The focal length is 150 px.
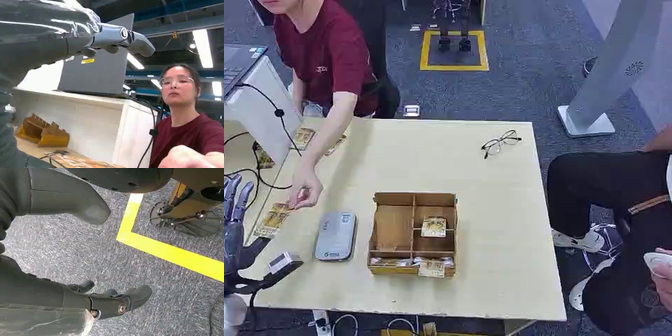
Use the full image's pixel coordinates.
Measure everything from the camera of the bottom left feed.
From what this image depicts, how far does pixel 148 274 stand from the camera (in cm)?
66.4

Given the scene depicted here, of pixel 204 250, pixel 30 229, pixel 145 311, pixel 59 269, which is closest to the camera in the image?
pixel 204 250

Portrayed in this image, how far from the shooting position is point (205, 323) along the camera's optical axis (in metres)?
0.548

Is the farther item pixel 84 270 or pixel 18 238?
pixel 18 238

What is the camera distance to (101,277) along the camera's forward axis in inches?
31.53

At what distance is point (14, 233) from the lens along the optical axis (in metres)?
1.318

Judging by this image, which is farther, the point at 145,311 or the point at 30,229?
the point at 30,229

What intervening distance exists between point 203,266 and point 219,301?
0.128m

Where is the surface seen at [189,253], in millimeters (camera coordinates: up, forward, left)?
(-8, 579, -291)

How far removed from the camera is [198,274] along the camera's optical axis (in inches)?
22.08

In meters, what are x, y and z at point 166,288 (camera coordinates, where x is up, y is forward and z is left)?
(-0.147, 0.621, -0.222)

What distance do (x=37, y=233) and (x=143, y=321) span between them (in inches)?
36.60

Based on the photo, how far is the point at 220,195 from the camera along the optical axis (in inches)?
8.66

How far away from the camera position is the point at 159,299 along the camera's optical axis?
2.090ft

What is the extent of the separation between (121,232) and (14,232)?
1069mm

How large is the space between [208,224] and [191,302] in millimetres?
291

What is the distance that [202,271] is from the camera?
555 millimetres
